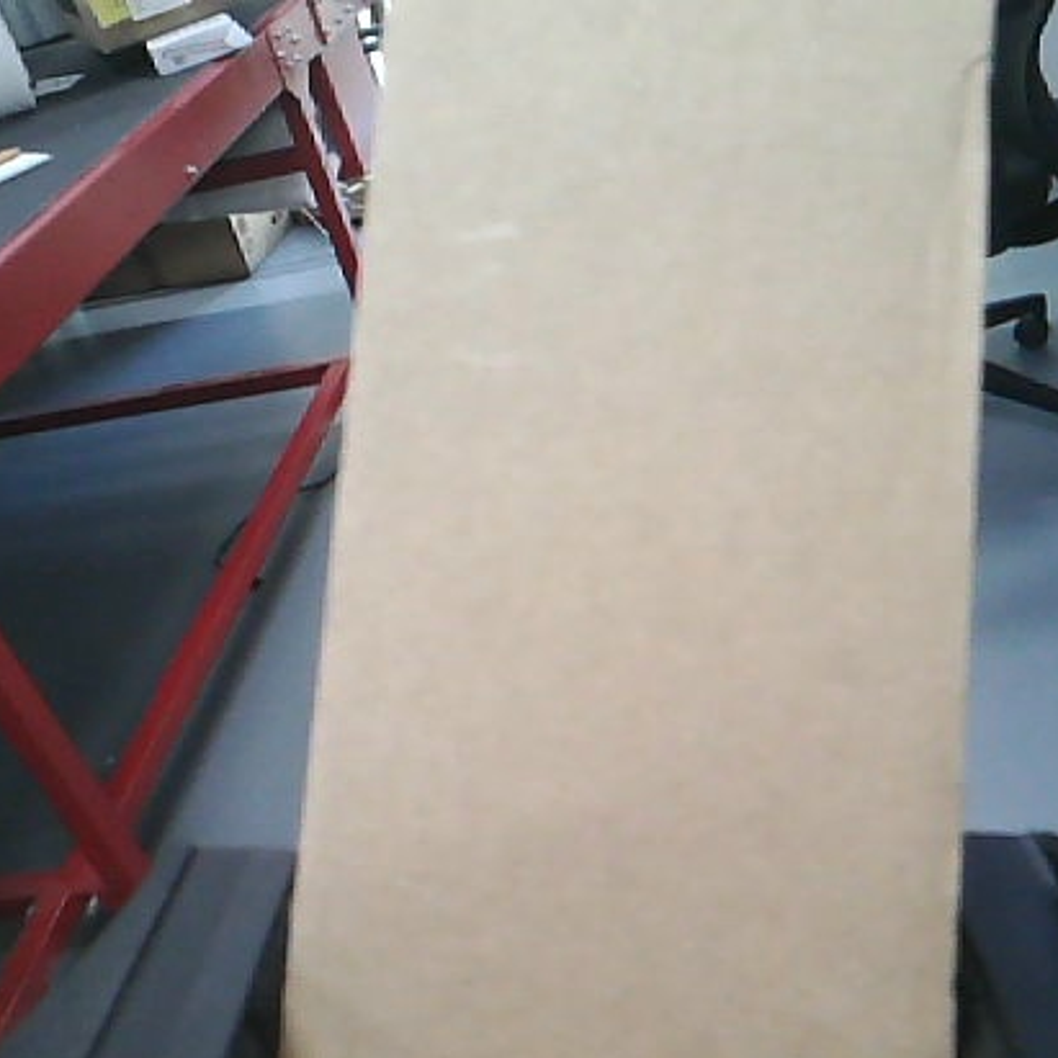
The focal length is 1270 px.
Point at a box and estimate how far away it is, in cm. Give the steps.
Pixel: (644, 590)
Edges: (327, 603), (967, 632)
Size in pixels = sqrt((967 - 327)**2 + (632 - 603)**2) = 641 px
Real size ~ 4.6 cm
Depth = focal length * real size / size in pixels = 1270 * 4.6 / 641 = 9.1 cm
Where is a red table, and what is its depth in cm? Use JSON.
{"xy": [57, 287], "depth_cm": 143.7}
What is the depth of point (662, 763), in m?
0.088
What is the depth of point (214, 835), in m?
1.715
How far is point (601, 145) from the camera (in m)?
0.096
